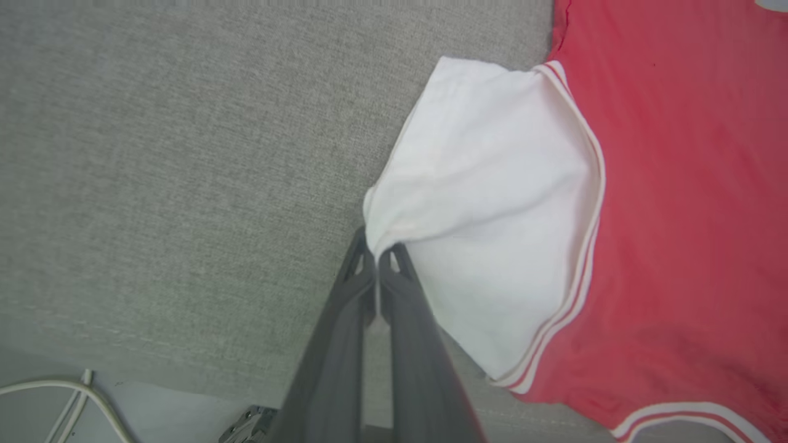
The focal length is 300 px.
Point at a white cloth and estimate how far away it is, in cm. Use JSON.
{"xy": [482, 194], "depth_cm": 13.6}
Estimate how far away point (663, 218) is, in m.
0.166
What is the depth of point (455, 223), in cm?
12.9
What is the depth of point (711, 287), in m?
0.166
